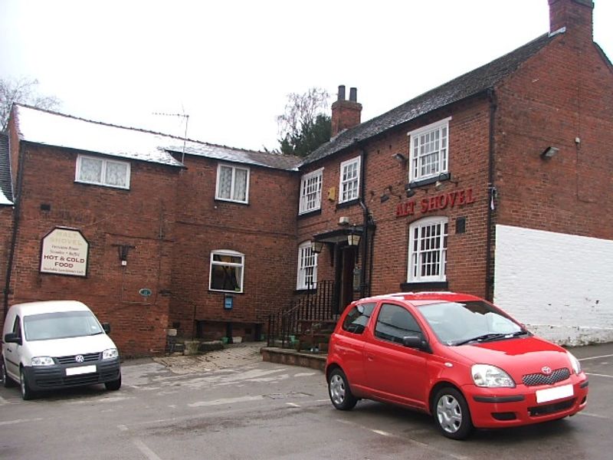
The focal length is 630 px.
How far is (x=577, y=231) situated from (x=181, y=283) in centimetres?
1201

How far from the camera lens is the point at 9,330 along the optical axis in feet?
45.5

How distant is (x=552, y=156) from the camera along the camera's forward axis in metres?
14.7

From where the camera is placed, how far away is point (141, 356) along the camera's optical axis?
18031 millimetres

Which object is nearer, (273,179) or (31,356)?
(31,356)

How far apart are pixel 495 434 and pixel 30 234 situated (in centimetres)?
1421

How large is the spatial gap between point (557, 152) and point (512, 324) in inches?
313

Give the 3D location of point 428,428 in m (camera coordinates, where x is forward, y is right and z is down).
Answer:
(7.68, 1.50, 2.43)

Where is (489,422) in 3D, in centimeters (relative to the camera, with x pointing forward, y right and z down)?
(662, 193, 203)

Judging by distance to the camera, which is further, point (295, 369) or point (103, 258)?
point (103, 258)

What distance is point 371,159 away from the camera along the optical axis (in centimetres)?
1845

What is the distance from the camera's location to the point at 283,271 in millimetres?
22156

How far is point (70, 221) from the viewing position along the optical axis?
58.7 ft

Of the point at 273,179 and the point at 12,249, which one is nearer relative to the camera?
the point at 12,249

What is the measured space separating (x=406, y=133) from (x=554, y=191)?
4.21 metres

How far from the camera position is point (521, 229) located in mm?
13984

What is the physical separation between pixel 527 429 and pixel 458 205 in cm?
797

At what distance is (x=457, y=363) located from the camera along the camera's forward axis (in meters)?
7.02

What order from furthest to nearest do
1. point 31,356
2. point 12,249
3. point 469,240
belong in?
point 12,249 > point 469,240 > point 31,356

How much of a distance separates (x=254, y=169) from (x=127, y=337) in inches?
292

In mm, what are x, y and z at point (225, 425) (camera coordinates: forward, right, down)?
(8523, -1098, 2648)

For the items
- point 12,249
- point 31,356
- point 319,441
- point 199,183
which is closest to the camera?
point 319,441

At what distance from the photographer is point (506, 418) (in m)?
6.61
